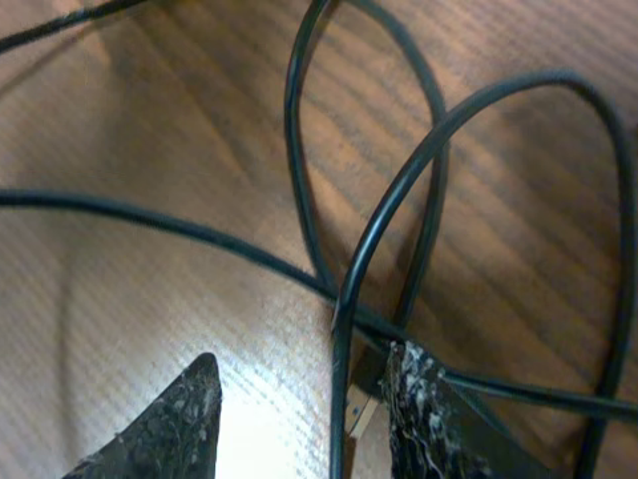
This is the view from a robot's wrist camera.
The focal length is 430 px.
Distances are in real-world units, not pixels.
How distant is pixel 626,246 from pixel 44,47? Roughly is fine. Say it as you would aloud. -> Twenty-three centimetres.
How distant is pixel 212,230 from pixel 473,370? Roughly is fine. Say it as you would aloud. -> Ten centimetres.
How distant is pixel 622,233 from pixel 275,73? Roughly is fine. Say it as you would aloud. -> Thirteen centimetres.
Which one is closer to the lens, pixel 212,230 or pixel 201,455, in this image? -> Pixel 201,455.
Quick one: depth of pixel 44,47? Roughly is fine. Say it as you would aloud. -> Seventeen centimetres.
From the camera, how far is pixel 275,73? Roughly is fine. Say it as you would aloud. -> Sixteen centimetres.
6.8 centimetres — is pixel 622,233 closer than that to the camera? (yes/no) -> No.
